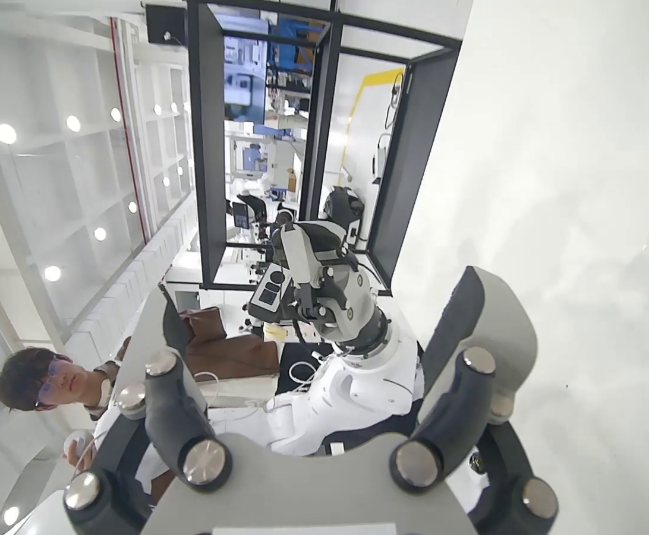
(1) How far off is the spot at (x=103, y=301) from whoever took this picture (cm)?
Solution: Roughly 355.4 centimetres from the viewpoint.
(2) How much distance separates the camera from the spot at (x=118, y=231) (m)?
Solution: Approximately 4.104 metres.
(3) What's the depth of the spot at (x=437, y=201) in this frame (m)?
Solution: I'd estimate 0.448 metres.
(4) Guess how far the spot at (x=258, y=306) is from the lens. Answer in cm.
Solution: The spot at (x=258, y=306) sits about 31.8 centimetres away.
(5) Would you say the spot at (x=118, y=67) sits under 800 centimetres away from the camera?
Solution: Yes
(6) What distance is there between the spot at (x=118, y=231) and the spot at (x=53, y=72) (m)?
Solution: Close to 2.086 metres.
